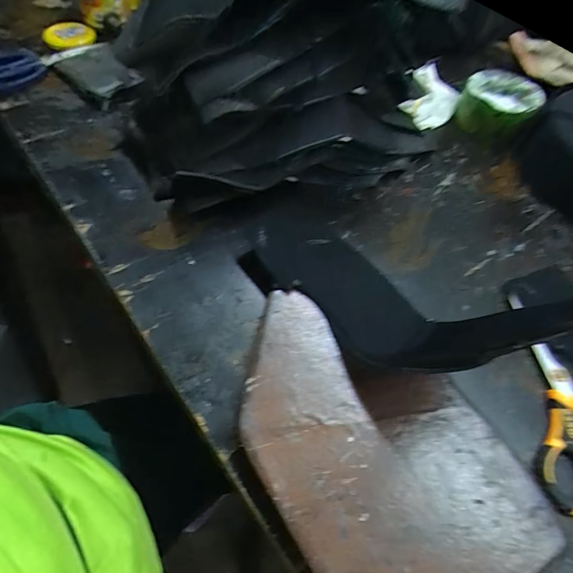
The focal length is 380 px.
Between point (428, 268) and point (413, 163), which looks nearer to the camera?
point (428, 268)

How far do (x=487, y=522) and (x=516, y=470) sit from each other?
0.045 meters

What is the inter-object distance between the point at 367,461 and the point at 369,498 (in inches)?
0.93

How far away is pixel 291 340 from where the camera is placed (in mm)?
327

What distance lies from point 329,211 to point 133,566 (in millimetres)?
365

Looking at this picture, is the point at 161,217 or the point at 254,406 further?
the point at 161,217

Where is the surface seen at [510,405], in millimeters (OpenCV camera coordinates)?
(194, 103, 327)

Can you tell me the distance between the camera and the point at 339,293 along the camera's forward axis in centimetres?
34.5

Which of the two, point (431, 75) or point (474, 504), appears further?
point (431, 75)

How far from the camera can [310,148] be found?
1.301 feet

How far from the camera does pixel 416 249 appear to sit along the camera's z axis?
0.418 m

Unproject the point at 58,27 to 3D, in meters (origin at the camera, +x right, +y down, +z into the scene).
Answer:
(-0.381, -0.431, 0.630)

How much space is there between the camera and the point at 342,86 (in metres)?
0.366

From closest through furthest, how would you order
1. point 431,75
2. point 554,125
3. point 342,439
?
point 342,439 < point 554,125 < point 431,75

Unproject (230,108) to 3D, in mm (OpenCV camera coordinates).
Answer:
(-54, -174, 368)

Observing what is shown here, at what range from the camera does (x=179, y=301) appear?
362 millimetres

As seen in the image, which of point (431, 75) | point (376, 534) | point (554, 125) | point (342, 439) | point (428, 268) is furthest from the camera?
point (431, 75)

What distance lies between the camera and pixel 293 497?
0.853 feet

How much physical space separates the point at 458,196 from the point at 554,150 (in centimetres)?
12.7

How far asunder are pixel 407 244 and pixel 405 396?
184mm

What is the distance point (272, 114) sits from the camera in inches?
14.89

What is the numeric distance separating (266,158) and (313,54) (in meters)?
0.107

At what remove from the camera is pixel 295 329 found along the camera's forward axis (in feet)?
1.094
